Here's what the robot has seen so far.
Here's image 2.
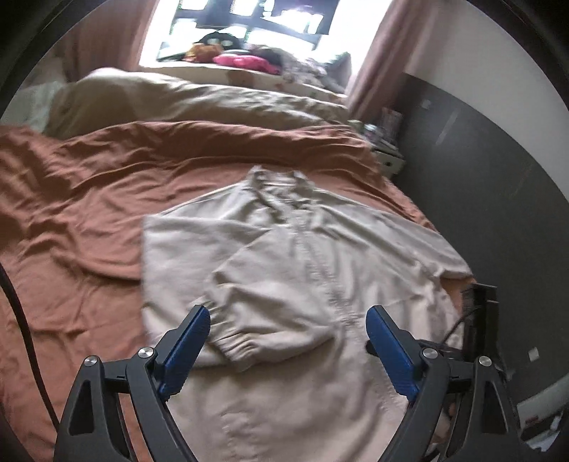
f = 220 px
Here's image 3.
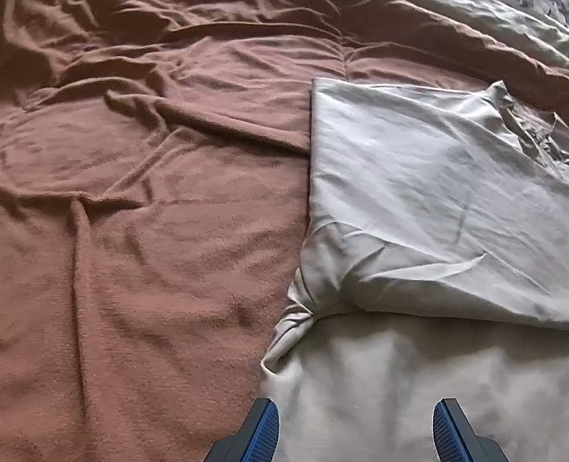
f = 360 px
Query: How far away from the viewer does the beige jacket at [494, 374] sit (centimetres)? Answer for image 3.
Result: 16.1 cm
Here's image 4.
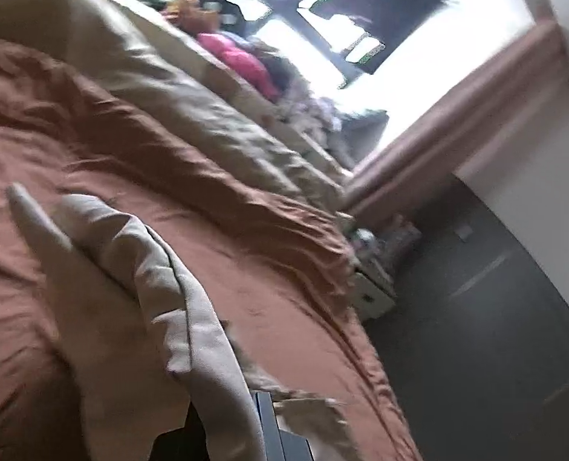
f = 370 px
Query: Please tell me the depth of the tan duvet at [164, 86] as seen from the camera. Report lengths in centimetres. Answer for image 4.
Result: 94.4 cm
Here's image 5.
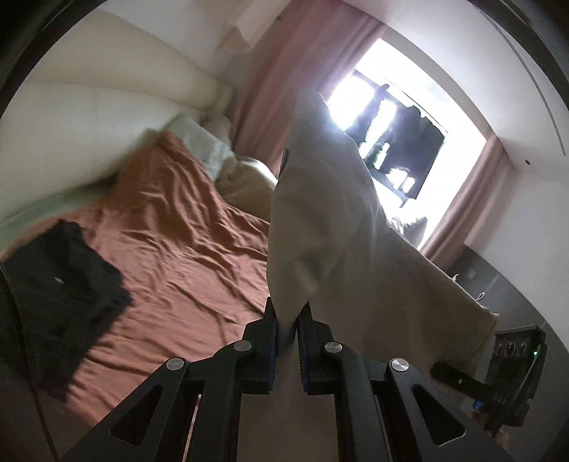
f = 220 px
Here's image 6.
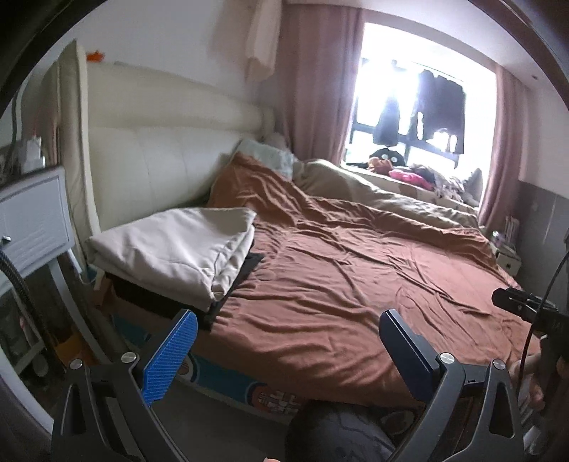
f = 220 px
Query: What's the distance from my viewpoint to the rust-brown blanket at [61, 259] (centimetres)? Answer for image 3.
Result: 20.1 cm
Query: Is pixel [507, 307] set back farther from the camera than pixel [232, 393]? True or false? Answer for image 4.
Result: true
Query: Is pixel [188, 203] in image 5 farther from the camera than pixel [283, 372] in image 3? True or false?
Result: true
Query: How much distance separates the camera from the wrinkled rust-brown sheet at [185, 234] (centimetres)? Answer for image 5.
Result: 71.4 cm
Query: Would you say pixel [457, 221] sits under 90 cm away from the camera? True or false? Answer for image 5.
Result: false
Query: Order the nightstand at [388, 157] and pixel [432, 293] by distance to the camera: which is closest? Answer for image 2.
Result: pixel [432, 293]
